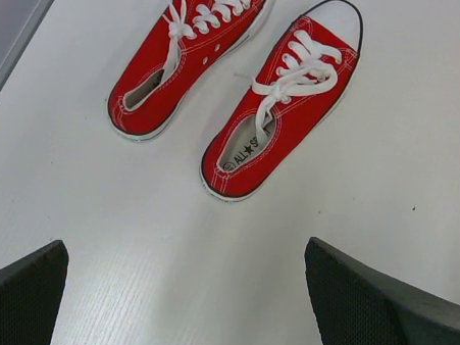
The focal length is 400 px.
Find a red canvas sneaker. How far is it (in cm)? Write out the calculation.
Position in the image: (220, 7)
Edges: (162, 14), (213, 62)
Size in the image = √((213 − 162)² + (62 − 14)²) = 70 px
True size ≈ 7.0 cm
Depth = focal length × true size / size in the image = 400 × 7.0 / 70 = 40.0 cm
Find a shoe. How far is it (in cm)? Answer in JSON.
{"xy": [300, 84], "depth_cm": 37.3}
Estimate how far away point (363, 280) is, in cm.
10.1
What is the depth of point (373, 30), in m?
0.453
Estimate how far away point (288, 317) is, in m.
0.383
